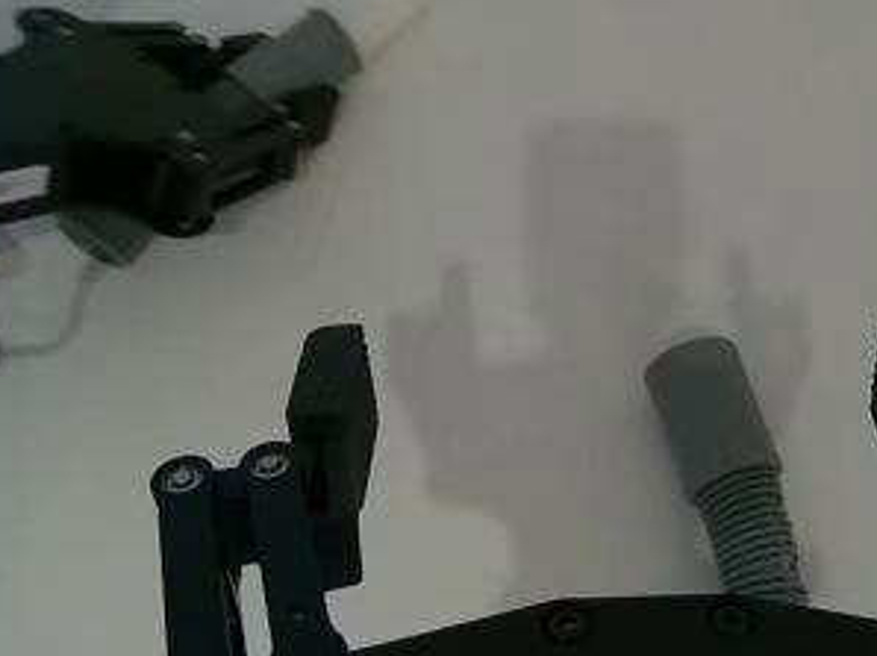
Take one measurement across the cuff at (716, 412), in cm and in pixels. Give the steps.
Physical size: about 2.7 cm
Edges: (665, 431), (753, 399)
Size in the image = sqrt((753 - 665)^2 + (431 - 399)^2) = 94 px
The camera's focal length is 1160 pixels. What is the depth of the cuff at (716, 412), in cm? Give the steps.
Distance from the camera = focal length * physical size / size in the image = 1160 * 2.7 / 94 = 33.3 cm
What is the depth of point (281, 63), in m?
0.379
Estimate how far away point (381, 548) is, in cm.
32.9
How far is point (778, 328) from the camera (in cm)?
35.3
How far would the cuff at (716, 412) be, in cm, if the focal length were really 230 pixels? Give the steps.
Distance from the camera = focal length * physical size / size in the image = 230 * 2.7 / 94 = 6.6 cm
